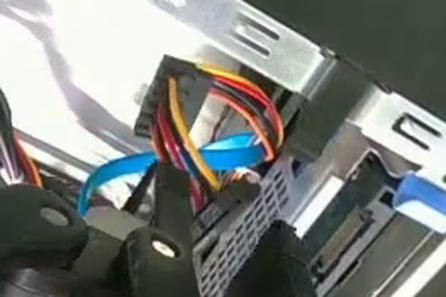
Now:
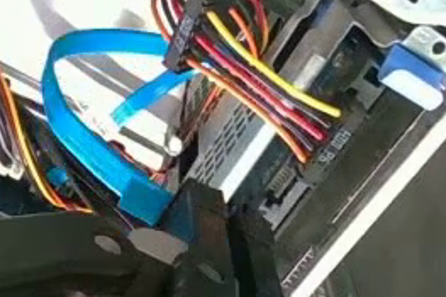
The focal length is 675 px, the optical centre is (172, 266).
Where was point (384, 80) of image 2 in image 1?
[397, 207]
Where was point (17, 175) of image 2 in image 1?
hidden
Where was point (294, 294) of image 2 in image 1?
out of view
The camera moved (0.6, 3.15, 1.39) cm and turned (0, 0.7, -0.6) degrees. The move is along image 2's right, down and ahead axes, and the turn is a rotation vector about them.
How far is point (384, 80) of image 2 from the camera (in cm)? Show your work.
Same point in image 1: (397, 207)
Lens distortion: small
Without the rotation = (397, 207) rotated by (0, -0.7, 0.6) degrees = (388, 210)
Disparity in y = 210 - 80 = 130 px
Pixels from centre = 210 - 266 = -56 px
Depth = (focal length * move down - pixels from centre * move ahead) / disparity = (675 * 3.15 - (-56) * 1.39) / 130 = (2126.25 - (-77.84)) / 130 = 2204.09 / 130 = 17.0 cm
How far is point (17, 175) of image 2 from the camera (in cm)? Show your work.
Same point in image 1: hidden, so can't triangulate
Depth by eye ≈ 32.2 cm
